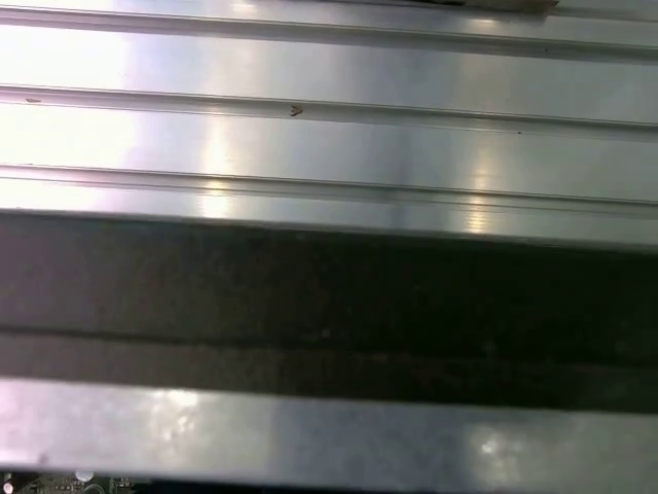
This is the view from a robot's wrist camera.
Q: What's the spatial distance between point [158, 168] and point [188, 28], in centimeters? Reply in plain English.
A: Roughly 7.3 cm.
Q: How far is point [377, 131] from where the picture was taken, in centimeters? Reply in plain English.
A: Its depth is about 21.1 cm.
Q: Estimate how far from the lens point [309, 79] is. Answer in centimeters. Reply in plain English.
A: Close to 20.8 cm.
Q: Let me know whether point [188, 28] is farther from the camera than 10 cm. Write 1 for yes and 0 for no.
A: 1
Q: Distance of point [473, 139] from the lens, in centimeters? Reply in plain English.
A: That's 21.1 cm.
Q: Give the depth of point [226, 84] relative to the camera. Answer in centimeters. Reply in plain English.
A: Looks like 20.7 cm.
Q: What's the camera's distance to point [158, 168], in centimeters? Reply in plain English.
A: Looks like 21.0 cm.
